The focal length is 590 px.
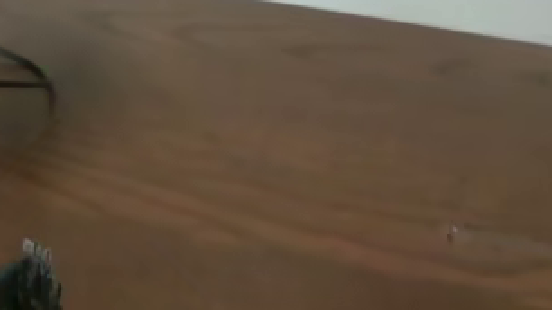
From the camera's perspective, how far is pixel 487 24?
0.569 metres

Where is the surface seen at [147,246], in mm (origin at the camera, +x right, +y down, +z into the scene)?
(-70, 49, 335)

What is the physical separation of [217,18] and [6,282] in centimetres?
51.0

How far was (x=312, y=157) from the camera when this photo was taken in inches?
15.84

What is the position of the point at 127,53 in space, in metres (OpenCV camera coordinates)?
(-0.127, -0.089, 0.510)

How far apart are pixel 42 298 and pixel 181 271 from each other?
0.739ft

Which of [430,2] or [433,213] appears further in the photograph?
[430,2]

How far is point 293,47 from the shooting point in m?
0.534

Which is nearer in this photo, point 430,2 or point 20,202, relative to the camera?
point 20,202

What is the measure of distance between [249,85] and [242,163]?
4.00 inches

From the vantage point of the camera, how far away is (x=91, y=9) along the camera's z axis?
57.8 centimetres

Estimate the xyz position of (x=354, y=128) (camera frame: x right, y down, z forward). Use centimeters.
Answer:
(5.9, -2.0, 43.3)

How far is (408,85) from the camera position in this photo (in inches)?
19.23

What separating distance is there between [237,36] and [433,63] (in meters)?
0.184

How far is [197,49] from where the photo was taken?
0.522m

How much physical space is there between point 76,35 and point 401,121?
300mm

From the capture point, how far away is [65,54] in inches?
19.88

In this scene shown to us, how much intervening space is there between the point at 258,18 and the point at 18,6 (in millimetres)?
231

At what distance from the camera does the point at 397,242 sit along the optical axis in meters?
0.342

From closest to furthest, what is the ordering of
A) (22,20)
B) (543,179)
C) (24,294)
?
1. (24,294)
2. (543,179)
3. (22,20)

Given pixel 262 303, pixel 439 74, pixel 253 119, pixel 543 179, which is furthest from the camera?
pixel 439 74

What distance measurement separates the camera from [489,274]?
324 millimetres
